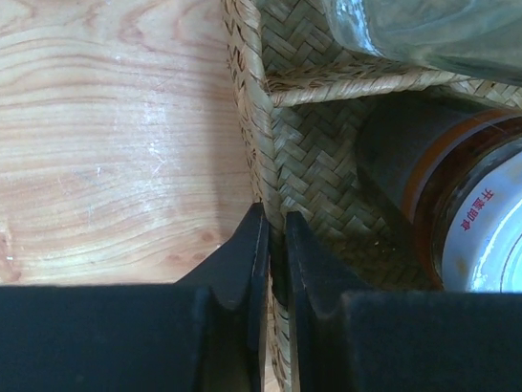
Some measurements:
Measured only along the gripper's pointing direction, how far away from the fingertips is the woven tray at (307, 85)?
1.3 centimeters
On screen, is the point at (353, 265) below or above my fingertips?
below
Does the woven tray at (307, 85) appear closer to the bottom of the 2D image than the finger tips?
no
